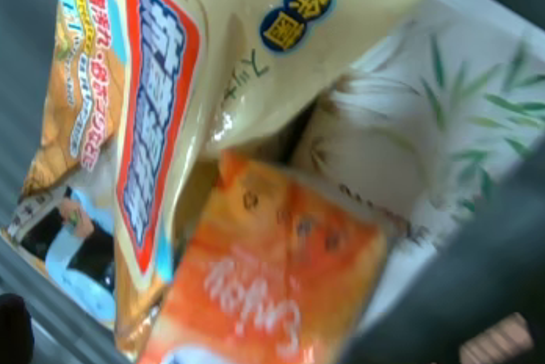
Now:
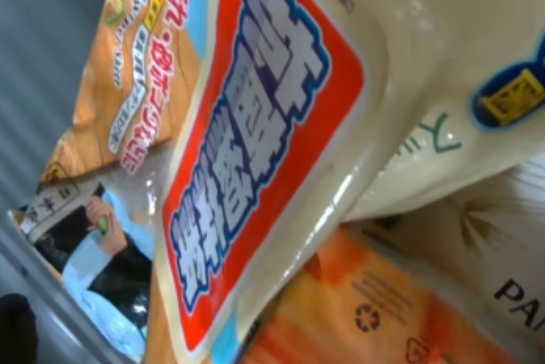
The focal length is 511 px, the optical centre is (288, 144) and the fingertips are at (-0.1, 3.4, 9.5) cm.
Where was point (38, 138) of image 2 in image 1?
[10, 159]
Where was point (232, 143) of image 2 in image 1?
[149, 112]
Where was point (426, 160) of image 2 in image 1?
[255, 84]
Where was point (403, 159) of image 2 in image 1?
[244, 89]
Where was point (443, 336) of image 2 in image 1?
[300, 204]
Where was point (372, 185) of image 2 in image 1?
[229, 108]
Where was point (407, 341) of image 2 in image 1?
[277, 210]
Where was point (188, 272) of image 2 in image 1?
[137, 221]
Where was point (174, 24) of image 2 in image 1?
[103, 46]
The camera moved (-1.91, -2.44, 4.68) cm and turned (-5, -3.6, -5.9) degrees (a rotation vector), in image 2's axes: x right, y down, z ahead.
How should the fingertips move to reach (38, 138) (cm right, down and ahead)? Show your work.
Same point in image 1: (10, 159)
Lens distortion: small
Without the rotation = (10, 159) rotated by (5, 3.6, 5.9) degrees = (52, 88)
Shift in y = 88 - 138 = -50 px
Pixels from centre = 88 - 144 = -56 px
Depth = (focal length * move down - pixels from centre * move ahead) / shift = (511 * (-2.44) - (-56) * 4.68) / (-50) = (-1246.84 - (-262.08)) / (-50) = -984.76 / (-50) = 19.7 cm
Right of the camera = (x - centre x) * depth / focal length = (38 - 288) * 19.7 / 511 = -9.6 cm
Down from the camera = (y - centre y) * depth / focal length = (138 - 144) * 19.7 / 511 = -0.2 cm
From the fingertips = (right, down, depth) - fingertips = (-9.6, -0.2, 19.7) - (-0.1, 3.4, 9.5) = (-9.5, -3.6, 10.2) cm
Between the fingers? no
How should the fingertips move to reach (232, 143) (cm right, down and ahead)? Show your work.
Same point in image 1: (149, 112)
Lens distortion: small
Without the rotation = (149, 112) rotated by (5, 3.6, 5.9) degrees = (188, 55)
Shift in y = 55 - 143 = -88 px
Pixels from centre = 55 - 144 = -89 px
Depth = (focal length * move down - pixels from centre * move ahead) / shift = (511 * (-2.44) - (-89) * 4.68) / (-88) = (-1246.84 - (-416.52)) / (-88) = -830.32 / (-88) = 9.4 cm
Right of the camera = (x - centre x) * depth / focal length = (232 - 288) * 9.4 / 511 = -1.0 cm
Down from the camera = (y - centre y) * depth / focal length = (143 - 144) * 9.4 / 511 = 0.0 cm
From the fingertips = (right, down, depth) - fingertips = (-1.0, 0.0, 9.4) - (-0.1, 3.4, 9.5) = (-0.9, -3.4, -0.1) cm
Between the fingers? no
